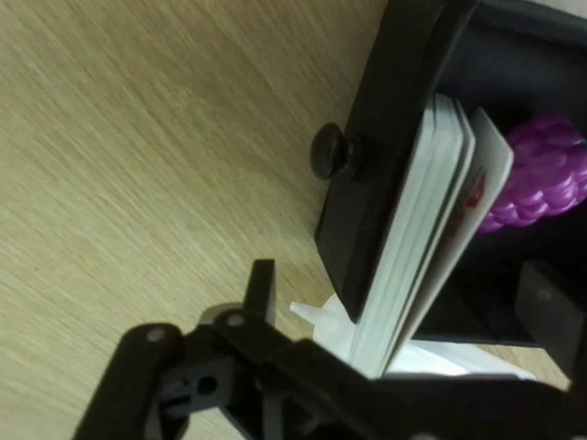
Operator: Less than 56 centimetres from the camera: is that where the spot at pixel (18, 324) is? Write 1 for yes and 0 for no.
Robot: 1
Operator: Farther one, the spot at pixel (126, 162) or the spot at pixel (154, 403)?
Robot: The spot at pixel (126, 162)
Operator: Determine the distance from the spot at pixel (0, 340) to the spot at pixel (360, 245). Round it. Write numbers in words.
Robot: Twenty-one centimetres
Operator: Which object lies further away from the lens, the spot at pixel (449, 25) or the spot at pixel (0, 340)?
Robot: The spot at pixel (0, 340)
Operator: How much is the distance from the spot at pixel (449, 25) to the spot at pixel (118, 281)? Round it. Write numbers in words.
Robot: Twenty centimetres
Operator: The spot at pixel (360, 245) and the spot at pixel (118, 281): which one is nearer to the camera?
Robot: The spot at pixel (360, 245)
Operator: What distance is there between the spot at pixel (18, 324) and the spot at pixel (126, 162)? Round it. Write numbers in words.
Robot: Twelve centimetres
